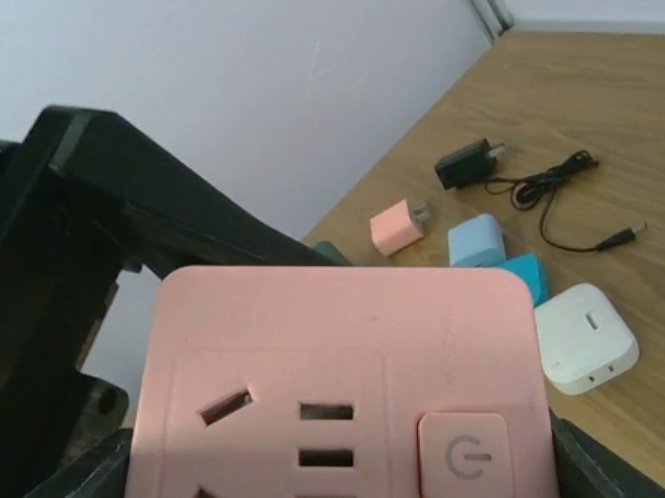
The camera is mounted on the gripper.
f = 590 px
Write the position of the small pink plug relative to the camera as x, y, z, in cm, using the axes x forward, y left, z up. Answer: (54.9, -5.4, 2.7)
How many cm is the black charger from the camera along each axis? The axes are x forward, y left, z up; give signed x, y, z. Answer: (54.1, -11.6, 8.3)
Express the location of the white square adapter relative to the camera as a 3D vector in cm, with the axes being x forward, y left, z up. Answer: (36.5, -15.4, -5.0)
